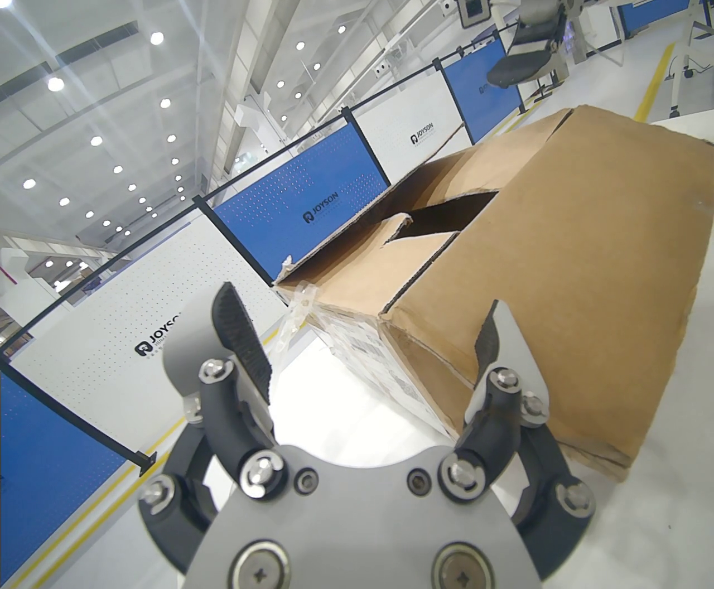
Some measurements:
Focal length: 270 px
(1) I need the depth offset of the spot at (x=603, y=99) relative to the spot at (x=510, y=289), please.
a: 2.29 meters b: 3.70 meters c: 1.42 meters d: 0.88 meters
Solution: a
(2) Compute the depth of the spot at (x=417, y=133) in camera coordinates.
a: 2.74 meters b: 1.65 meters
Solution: a
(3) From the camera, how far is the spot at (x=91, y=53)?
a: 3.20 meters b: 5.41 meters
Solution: a
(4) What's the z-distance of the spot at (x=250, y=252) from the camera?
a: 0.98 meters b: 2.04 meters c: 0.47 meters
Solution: b
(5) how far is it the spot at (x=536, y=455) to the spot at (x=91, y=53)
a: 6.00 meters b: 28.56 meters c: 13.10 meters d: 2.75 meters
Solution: a
